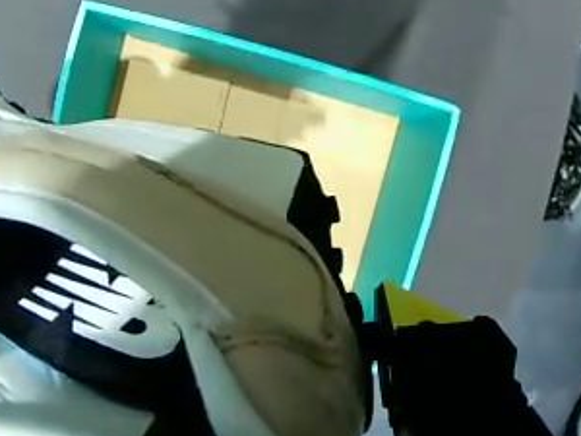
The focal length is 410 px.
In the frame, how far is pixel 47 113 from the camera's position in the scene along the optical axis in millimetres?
450

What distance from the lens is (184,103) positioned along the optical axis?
0.456 m

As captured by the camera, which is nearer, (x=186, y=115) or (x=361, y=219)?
(x=186, y=115)

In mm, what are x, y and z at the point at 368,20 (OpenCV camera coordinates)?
(93, -242, 455)

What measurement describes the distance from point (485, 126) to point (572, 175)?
35.04 inches

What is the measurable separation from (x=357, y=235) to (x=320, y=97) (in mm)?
181

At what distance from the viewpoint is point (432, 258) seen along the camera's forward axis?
55.6cm

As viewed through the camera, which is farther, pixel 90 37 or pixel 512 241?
pixel 512 241

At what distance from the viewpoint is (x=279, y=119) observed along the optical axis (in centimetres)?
47.2

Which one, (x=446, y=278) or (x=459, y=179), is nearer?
(x=459, y=179)

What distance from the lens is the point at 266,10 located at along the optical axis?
44.2cm

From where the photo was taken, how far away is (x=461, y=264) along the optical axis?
1.852 feet

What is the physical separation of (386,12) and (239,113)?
0.730 ft

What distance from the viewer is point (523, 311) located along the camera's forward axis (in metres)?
1.563

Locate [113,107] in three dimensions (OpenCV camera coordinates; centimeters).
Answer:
(-21.7, -12.0, 44.8)

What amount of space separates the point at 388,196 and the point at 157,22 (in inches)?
12.65

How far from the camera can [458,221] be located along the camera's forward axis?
54.4cm

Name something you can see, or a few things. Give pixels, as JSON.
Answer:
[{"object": "held shoe", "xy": [90, 289]}]
